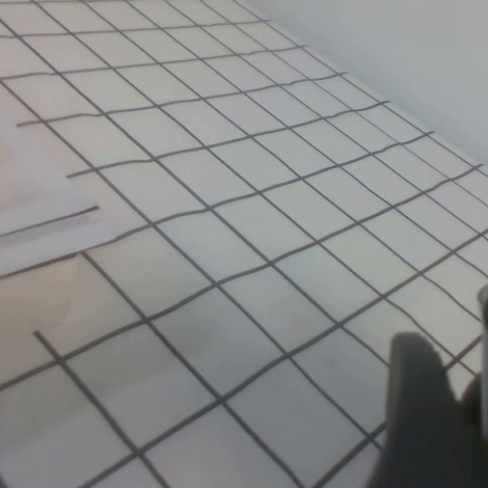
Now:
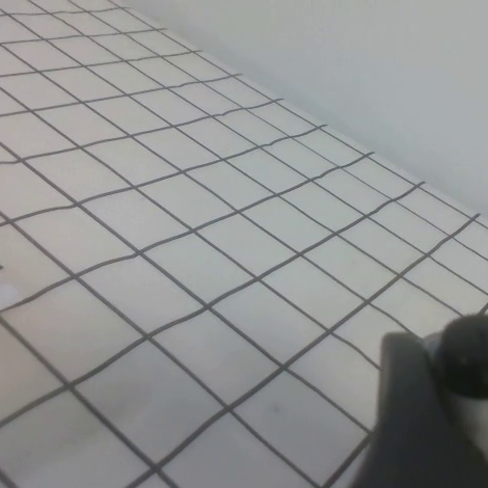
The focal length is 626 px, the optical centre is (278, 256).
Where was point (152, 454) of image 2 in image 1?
[218, 387]
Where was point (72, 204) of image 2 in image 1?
[150, 158]
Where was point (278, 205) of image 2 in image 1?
[339, 175]
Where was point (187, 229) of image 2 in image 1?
[253, 191]
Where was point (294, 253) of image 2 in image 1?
[352, 222]
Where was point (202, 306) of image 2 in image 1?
[266, 262]
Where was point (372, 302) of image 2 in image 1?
[425, 274]
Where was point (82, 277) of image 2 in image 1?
[159, 226]
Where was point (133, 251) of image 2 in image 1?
[204, 207]
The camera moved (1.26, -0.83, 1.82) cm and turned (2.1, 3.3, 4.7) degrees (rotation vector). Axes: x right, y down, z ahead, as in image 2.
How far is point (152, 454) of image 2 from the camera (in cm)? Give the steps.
Match in image 1: (218, 387)
Lens distortion: small
With the camera's turn undone = (218, 387) rotated by (-2.1, -3.3, -4.7) degrees = (193, 418)
Parallax in x = 193 - 152 = 41 px
Pixels from centre = 193 - 278 = -85 px
Depth = (focal length × move right - pixels from centre × move ahead) / parallax = (626 × 1.26 - (-85) × 1.82) / 41 = (788.76 - (-154.7)) / 41 = 943.46 / 41 = 23.0 cm
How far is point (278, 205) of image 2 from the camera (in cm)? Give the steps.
Match in image 1: (339, 175)
Lens distortion: small
With the camera's turn undone = (339, 175) rotated by (-2.1, -3.3, -4.7) degrees = (297, 195)
Parallax in x = 297 - 278 = 19 px
Pixels from centre = 297 - 278 = 19 px
Depth = (focal length × move right - pixels from centre × move ahead) / parallax = (626 × 1.26 - 19 × 1.82) / 19 = (788.76 - 34.58) / 19 = 754.18 / 19 = 39.7 cm
